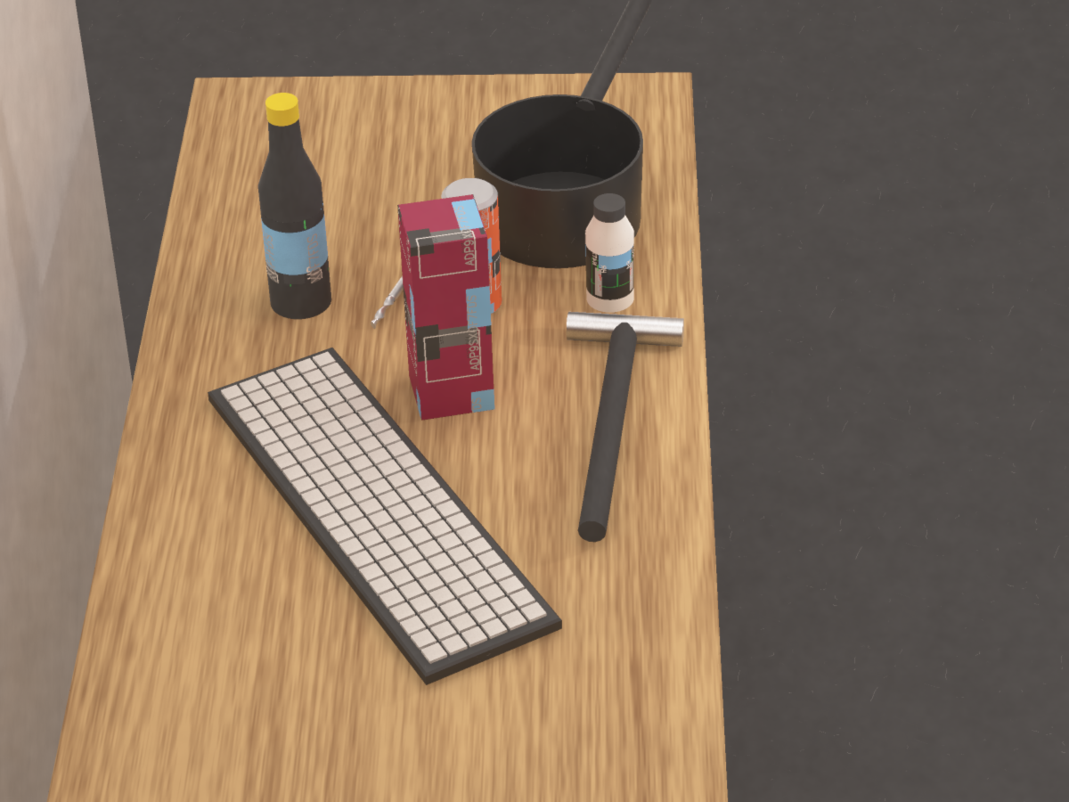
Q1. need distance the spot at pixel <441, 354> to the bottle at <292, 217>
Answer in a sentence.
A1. The distance separating the spot at pixel <441, 354> and the bottle at <292, 217> is roughly 0.21 meters.

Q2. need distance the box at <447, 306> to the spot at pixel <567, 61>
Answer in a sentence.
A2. The distance separating the box at <447, 306> and the spot at pixel <567, 61> is roughly 2.01 meters.

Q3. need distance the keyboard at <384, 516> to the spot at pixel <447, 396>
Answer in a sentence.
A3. The distance separating the keyboard at <384, 516> and the spot at pixel <447, 396> is roughly 0.16 meters.

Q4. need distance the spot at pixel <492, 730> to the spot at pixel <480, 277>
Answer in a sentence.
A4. The distance separating the spot at pixel <492, 730> and the spot at pixel <480, 277> is roughly 0.44 meters.

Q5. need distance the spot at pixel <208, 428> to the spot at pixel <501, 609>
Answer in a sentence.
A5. The distance separating the spot at pixel <208, 428> and the spot at pixel <501, 609> is roughly 0.38 meters.

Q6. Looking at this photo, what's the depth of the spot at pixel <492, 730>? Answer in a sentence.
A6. The estimated depth of the spot at pixel <492, 730> from the camera is 2.25 meters.

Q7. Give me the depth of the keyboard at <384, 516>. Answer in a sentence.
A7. The keyboard at <384, 516> is at a depth of 2.43 meters.

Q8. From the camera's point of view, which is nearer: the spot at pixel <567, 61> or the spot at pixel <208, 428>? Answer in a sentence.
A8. In this photo, of the spot at pixel <567, 61> and the spot at pixel <208, 428>, the one closer to the camera is the spot at pixel <208, 428>.

